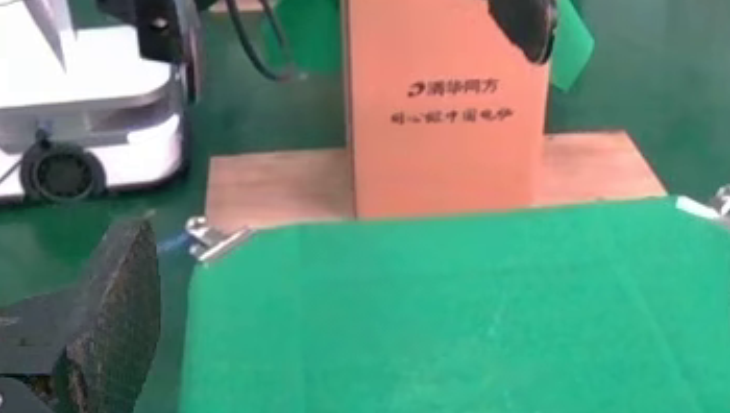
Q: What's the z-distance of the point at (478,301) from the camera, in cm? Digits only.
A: 89.7
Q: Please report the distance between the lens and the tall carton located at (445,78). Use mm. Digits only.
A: 1792
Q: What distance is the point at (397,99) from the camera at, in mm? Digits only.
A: 1805
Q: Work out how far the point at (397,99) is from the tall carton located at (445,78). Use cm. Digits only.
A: 10.3
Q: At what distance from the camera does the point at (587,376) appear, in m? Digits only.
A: 0.804
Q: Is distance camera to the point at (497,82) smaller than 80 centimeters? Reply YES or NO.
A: NO.
